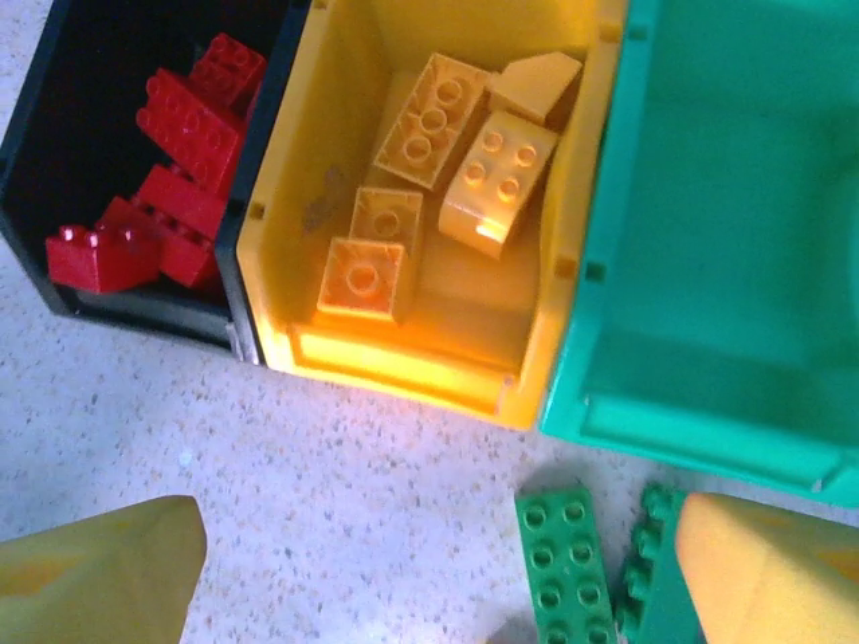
In the photo, the green lego at (556, 522) appears, relative to the black bin at (75, 150), more to the right.
From the yellow container at (497, 322), the spot where the black bin at (75, 150) is lies, in the camera's frame, 19.8 centimeters left, 8.1 centimeters up and 0.6 centimeters back.
With respect to the yellow lego at (505, 161), the fingertips show up on the left side of the frame.
The answer for where the green lego at (556, 522) is vertically in the image relative to the yellow lego at (505, 161) is down.
